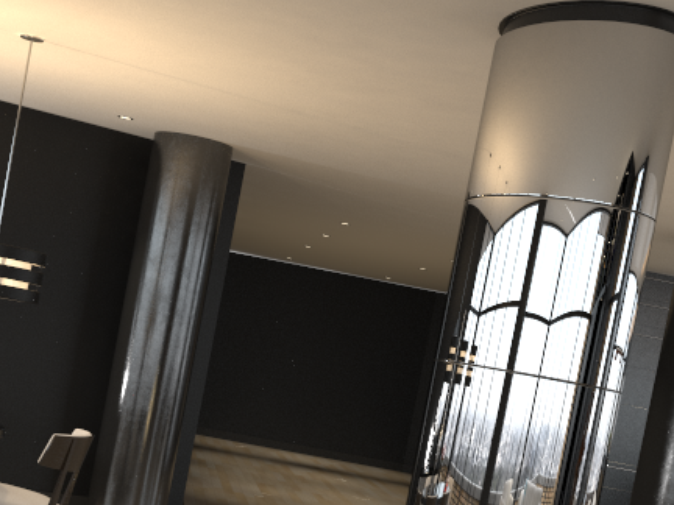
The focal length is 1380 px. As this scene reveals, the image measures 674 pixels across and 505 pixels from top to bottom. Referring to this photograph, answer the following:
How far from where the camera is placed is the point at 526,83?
485 cm

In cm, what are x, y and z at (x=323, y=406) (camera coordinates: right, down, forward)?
(-19, 227, 2031)

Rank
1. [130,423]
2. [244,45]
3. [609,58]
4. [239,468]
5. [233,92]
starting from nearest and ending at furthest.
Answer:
[609,58] < [244,45] < [233,92] < [130,423] < [239,468]

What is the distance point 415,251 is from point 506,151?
32.8 ft

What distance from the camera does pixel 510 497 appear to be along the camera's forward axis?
14.9ft

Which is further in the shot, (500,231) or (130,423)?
(130,423)

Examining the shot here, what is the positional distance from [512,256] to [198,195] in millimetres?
4937

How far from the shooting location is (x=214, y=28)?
6.14 m

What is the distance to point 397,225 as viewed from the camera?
41.4 ft

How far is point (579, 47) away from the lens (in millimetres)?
4706

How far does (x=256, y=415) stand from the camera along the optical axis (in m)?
20.2

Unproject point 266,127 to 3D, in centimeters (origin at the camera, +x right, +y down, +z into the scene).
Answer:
(-43, -75, 851)

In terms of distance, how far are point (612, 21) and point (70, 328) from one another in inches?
231

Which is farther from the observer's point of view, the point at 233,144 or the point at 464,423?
the point at 233,144

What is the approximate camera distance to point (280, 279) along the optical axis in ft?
66.7

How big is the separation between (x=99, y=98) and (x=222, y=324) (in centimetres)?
1175

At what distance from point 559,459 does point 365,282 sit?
52.4 feet

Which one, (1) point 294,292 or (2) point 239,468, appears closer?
(2) point 239,468

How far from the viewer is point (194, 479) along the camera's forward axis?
13614mm

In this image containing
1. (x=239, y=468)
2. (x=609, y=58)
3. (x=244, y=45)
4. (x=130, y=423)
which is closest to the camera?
(x=609, y=58)

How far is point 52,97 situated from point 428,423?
476 cm

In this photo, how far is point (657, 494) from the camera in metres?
9.54

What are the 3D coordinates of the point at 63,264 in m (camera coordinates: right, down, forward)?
(-1.92, 0.08, 9.65)
